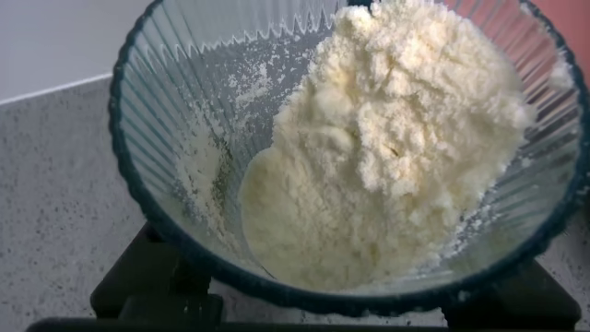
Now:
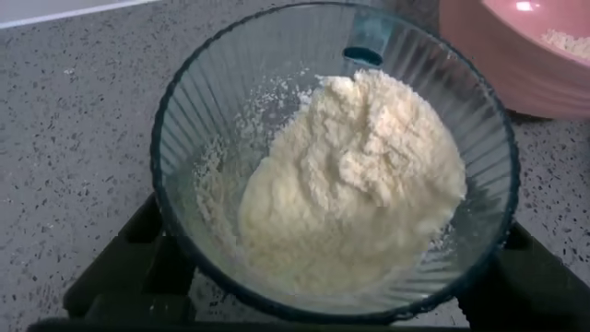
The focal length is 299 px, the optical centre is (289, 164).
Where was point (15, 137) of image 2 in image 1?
[102, 169]
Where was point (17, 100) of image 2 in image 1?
[100, 139]
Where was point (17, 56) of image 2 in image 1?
[97, 105]
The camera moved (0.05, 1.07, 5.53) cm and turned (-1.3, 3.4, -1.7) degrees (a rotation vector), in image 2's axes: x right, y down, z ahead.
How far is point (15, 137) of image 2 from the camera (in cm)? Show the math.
Same point in image 1: (102, 169)
Lens distortion: small
With the camera's turn undone = (102, 169) rotated by (1.3, -3.4, 1.7) degrees = (76, 156)
Disparity in x = 76 - 15 = 61 px
Pixels from centre = 76 - 289 = -213 px
Depth = (focal length * move right - pixels from centre * move ahead) / disparity = (299 * 0.05 - (-213) * 5.53) / 61 = (14.95 - (-1177.89)) / 61 = 1192.84 / 61 = 19.6 cm
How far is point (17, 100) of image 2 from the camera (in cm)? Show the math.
Same point in image 1: (100, 139)
Lens distortion: small
With the camera's turn undone = (100, 139) rotated by (1.3, -3.4, 1.7) degrees = (75, 125)
Disparity in x = 75 - 17 = 58 px
Pixels from centre = 75 - 289 = -214 px
Depth = (focal length * move right - pixels from centre * move ahead) / disparity = (299 * 0.05 - (-214) * 5.53) / 58 = (14.95 - (-1183.42)) / 58 = 1198.37 / 58 = 20.7 cm
